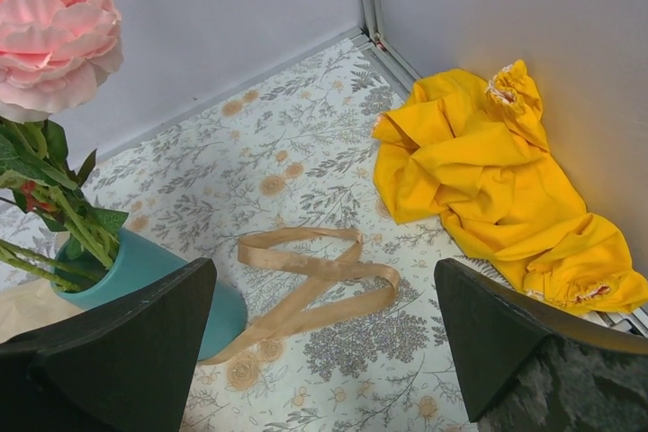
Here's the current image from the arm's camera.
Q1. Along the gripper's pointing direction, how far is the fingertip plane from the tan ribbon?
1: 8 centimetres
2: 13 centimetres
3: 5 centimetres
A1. 2: 13 centimetres

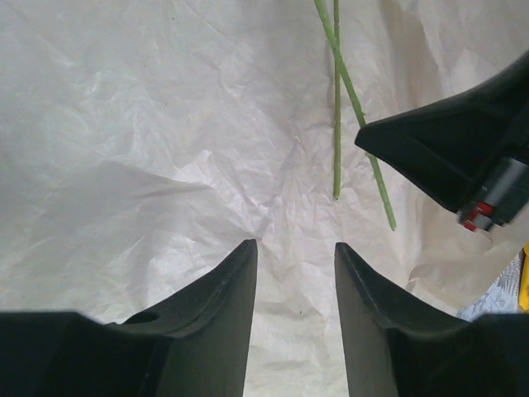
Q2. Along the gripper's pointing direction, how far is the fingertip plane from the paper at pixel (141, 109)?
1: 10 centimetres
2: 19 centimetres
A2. 1: 10 centimetres

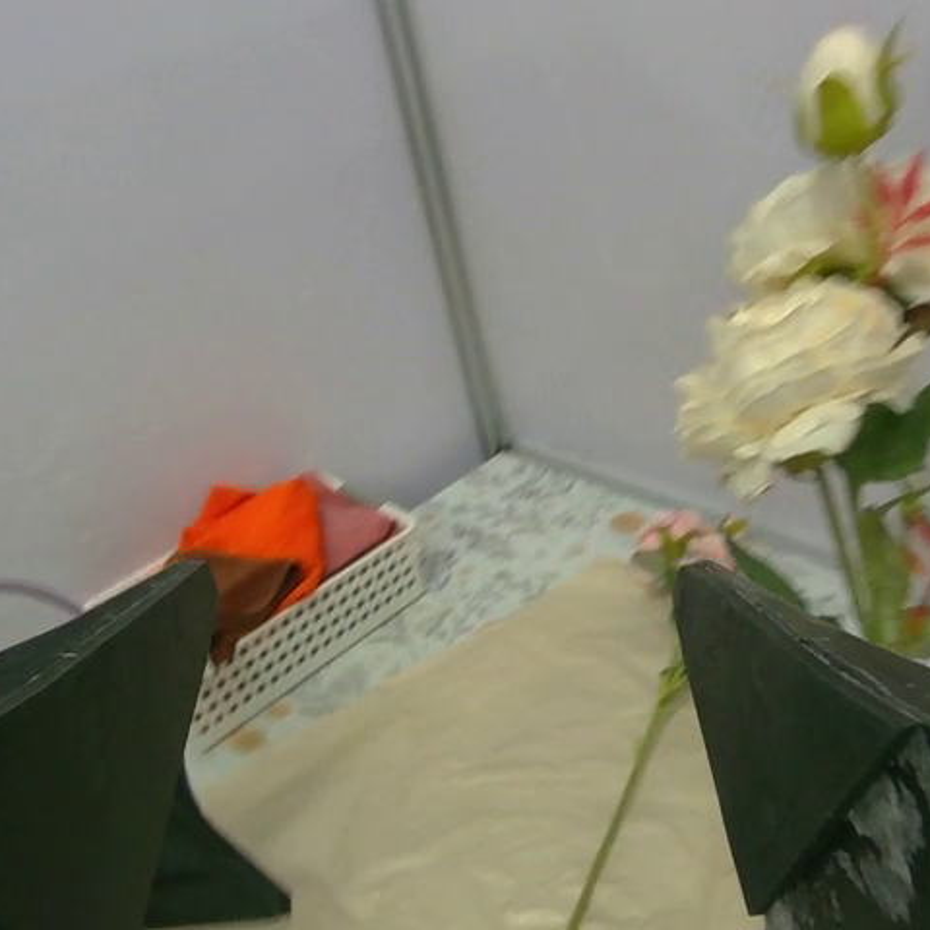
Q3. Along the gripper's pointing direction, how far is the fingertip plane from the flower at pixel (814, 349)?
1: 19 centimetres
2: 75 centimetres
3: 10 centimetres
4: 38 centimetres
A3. 3: 10 centimetres

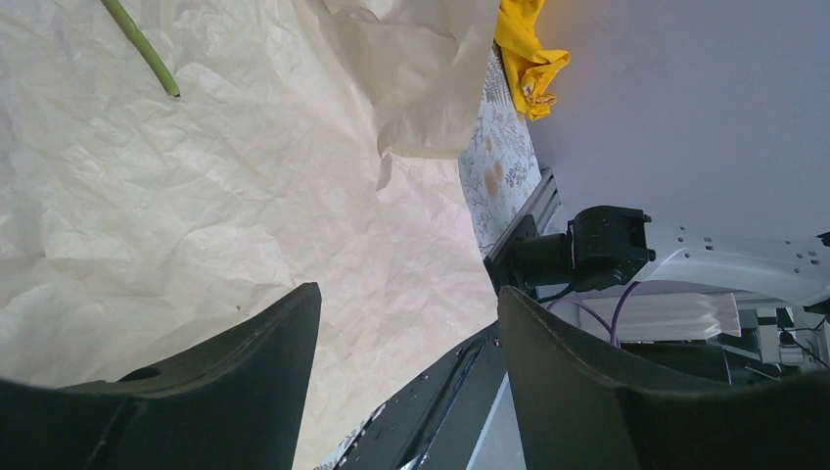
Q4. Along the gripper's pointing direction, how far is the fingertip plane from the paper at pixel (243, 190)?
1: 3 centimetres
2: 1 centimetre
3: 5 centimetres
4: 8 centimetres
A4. 4: 8 centimetres

